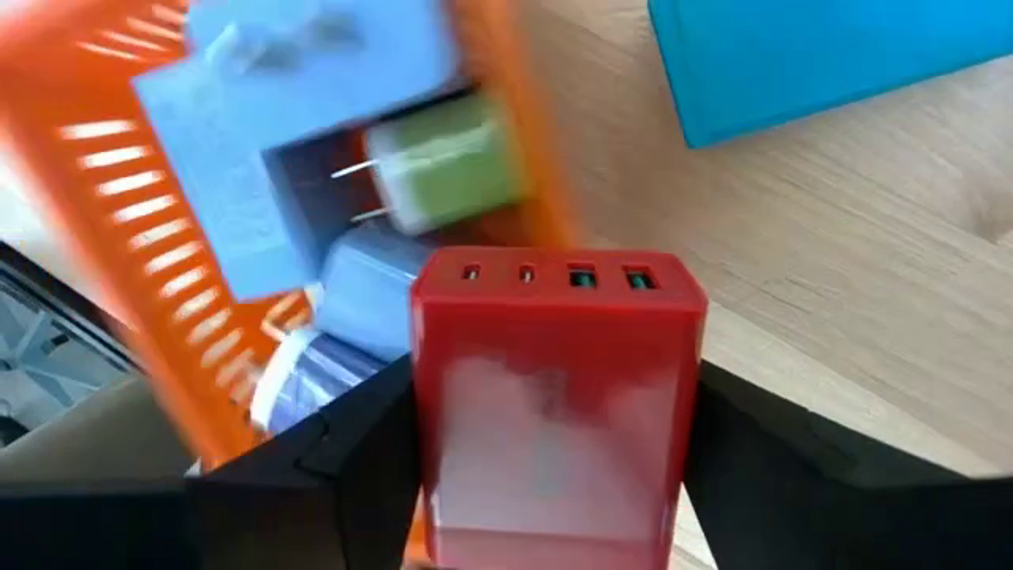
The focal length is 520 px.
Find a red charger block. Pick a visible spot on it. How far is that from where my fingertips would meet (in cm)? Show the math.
Where the fingertips would meet: pixel (553, 369), depth ~ 10.9 cm
Red charger block: pixel (561, 331), depth ~ 7.7 cm
Forward = object depth - fingertip depth = 7.7 - 10.9 = -3.2 cm
Right of the fingertips ~ -0.2 cm
Down from the fingertips ~ -1.1 cm
Total distance = sqrt(forward**2 + right**2 + down**2) = sqrt((-3.2)**2 + (-0.2)**2 + (-1.1)**2) = 3.4 cm
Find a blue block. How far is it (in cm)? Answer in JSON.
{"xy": [771, 60], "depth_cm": 10.4}
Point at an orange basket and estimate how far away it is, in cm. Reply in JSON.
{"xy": [135, 247], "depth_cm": 13.8}
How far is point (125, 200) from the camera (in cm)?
13.8
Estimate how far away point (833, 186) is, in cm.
12.3
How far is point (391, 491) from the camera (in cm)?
7.8
